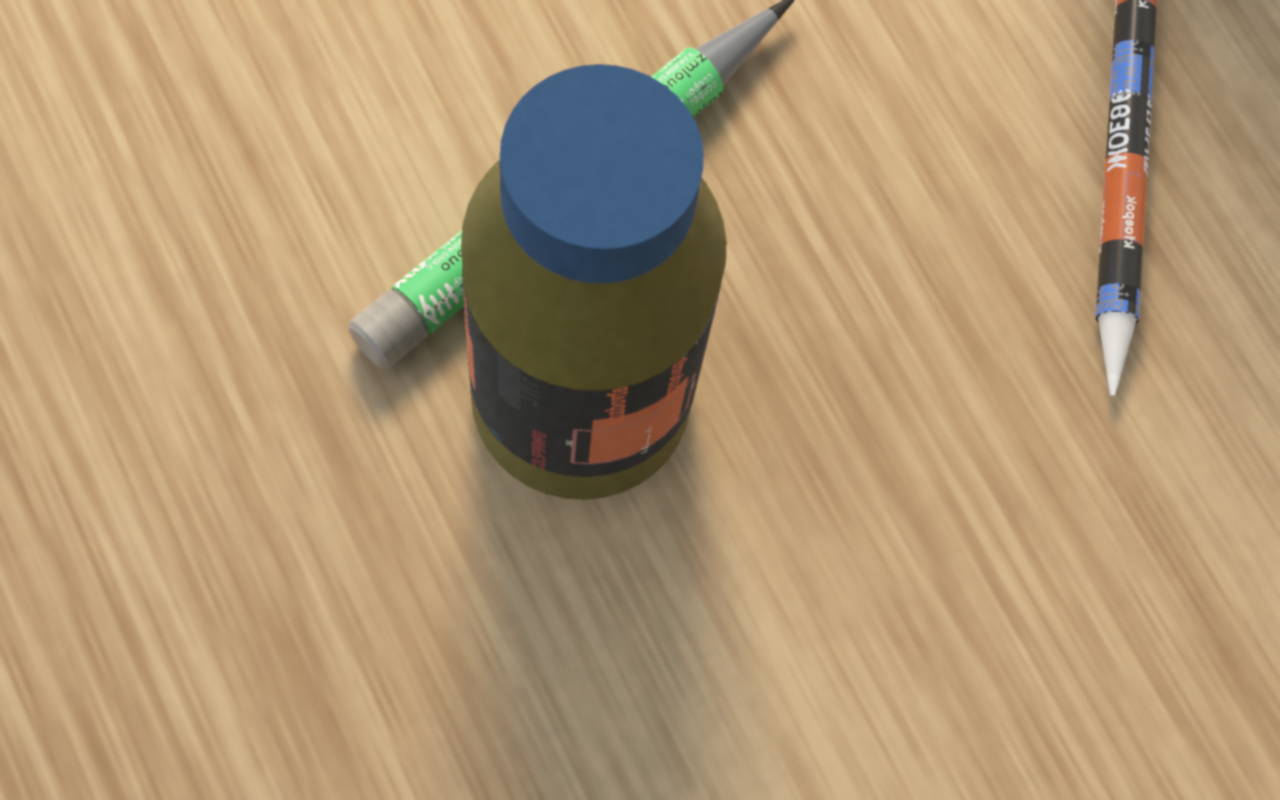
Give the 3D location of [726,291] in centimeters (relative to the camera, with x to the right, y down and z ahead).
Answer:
(1.7, -2.2, 40.2)

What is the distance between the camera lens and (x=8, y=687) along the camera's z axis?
14.49 inches

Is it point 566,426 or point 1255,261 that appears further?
point 1255,261

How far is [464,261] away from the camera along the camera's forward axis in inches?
12.66

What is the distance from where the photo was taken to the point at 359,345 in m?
0.390

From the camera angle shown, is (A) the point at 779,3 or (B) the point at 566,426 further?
(A) the point at 779,3

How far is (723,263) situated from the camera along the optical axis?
324 millimetres

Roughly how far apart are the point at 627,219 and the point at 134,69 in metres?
0.163

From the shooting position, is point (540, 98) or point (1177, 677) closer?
point (540, 98)

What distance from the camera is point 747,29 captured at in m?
0.412

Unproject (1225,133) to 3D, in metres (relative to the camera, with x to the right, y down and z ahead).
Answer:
(0.123, -0.056, 0.421)

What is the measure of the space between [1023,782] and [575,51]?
17.3 cm

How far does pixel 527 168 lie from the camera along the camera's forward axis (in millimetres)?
293

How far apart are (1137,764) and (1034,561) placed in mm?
42

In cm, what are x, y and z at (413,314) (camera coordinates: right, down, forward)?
(-4.3, -1.6, 38.5)

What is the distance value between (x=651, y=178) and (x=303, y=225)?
128 mm

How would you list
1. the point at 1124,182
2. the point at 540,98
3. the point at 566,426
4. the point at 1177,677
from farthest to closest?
the point at 1124,182
the point at 1177,677
the point at 566,426
the point at 540,98

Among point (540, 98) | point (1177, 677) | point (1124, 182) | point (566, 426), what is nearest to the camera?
point (540, 98)

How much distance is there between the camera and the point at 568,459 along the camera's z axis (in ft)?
1.189

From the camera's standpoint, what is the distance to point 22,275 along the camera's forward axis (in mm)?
395

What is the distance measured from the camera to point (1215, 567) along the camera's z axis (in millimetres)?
389

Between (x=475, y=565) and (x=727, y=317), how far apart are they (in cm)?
7.1

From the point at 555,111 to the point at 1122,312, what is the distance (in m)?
0.149
